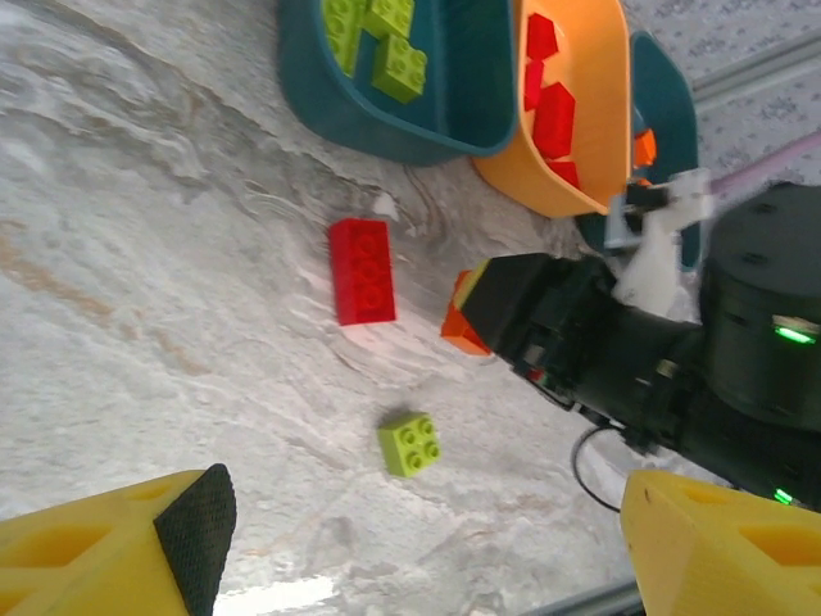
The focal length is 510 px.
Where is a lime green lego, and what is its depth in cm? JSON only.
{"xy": [408, 442], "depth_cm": 31.7}
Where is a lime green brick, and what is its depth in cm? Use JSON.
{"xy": [343, 22], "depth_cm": 32.3}
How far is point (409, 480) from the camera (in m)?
0.34
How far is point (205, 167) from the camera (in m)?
0.27
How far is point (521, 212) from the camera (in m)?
0.45
